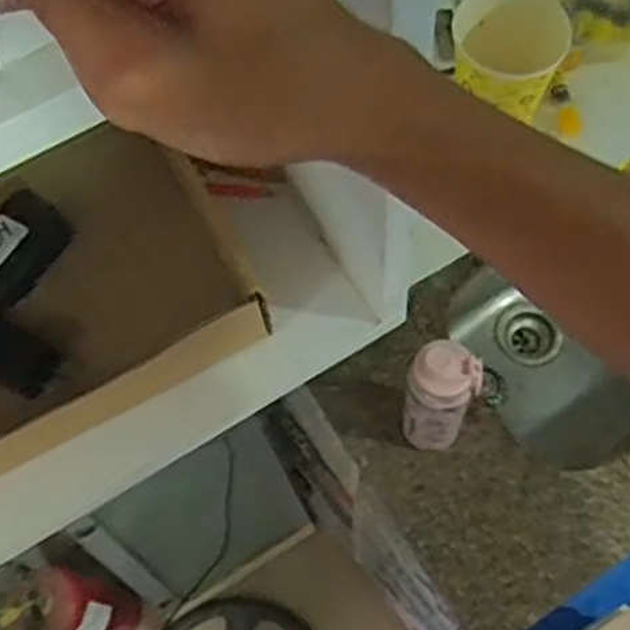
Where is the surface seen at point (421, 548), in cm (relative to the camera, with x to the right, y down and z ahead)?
(14.6, 31.9, 116.3)

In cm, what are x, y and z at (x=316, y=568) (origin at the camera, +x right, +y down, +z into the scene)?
(0.5, 59.1, 200.5)

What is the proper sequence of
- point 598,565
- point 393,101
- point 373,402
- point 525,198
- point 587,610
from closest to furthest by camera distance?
point 393,101 → point 525,198 → point 598,565 → point 373,402 → point 587,610

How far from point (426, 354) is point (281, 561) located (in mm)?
1193

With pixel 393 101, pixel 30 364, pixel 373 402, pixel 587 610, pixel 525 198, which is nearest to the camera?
pixel 393 101

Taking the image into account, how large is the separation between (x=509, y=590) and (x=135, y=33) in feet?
3.430

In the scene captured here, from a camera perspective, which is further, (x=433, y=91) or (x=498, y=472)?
(x=498, y=472)

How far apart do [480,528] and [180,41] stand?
3.407 ft

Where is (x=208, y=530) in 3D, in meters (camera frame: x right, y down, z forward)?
(-0.237, 0.487, 1.961)

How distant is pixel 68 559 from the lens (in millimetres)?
1811

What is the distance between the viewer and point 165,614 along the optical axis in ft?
6.309

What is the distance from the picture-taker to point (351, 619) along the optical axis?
6.596 ft

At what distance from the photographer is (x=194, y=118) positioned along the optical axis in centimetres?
21.5

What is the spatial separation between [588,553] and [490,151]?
97.1 cm

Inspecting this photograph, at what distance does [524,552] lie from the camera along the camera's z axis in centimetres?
113.2

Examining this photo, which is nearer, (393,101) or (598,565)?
(393,101)

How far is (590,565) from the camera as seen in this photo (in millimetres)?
1115

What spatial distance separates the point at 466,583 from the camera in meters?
1.127

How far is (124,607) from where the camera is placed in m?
1.891

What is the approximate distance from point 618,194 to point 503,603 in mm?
923

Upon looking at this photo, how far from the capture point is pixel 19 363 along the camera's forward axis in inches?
23.22

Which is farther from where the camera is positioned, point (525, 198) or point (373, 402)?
point (373, 402)

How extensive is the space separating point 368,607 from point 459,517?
0.936 metres
